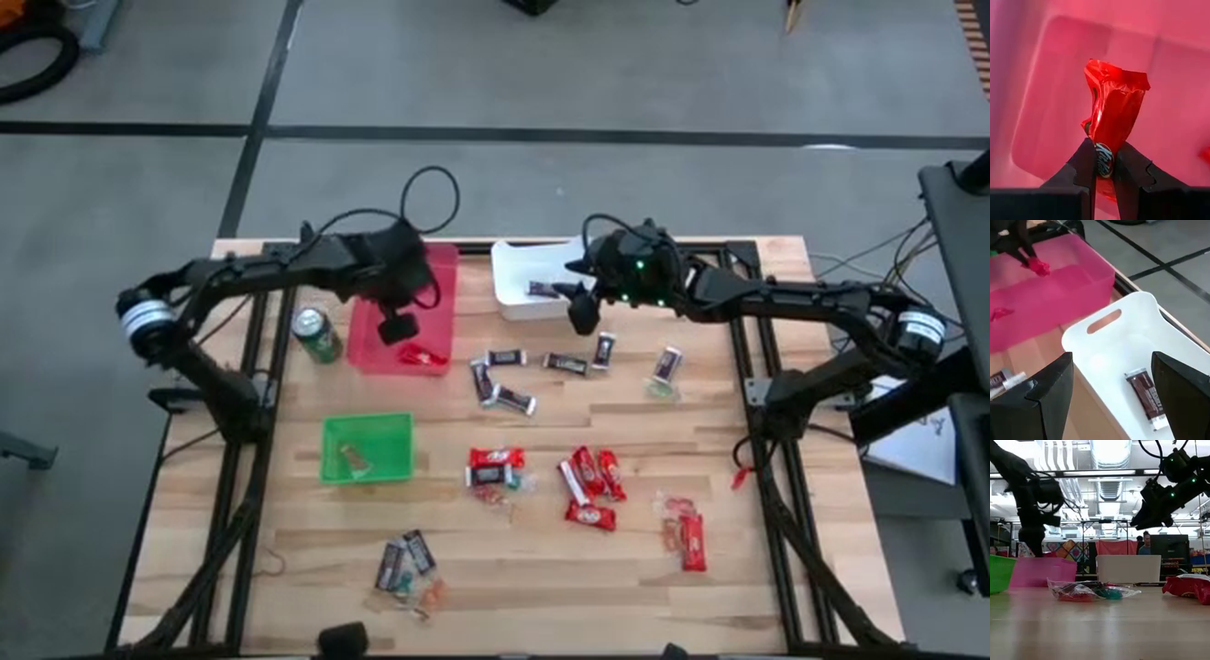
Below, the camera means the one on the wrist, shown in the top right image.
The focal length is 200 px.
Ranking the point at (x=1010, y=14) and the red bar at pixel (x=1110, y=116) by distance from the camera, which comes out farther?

point at (x=1010, y=14)

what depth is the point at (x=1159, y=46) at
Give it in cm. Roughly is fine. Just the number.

17

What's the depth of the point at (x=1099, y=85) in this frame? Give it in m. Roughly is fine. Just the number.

0.09

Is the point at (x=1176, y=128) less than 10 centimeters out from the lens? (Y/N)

N

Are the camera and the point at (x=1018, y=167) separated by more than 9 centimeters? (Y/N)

Y

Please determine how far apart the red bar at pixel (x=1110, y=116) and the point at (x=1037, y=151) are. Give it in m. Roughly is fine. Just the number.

0.14

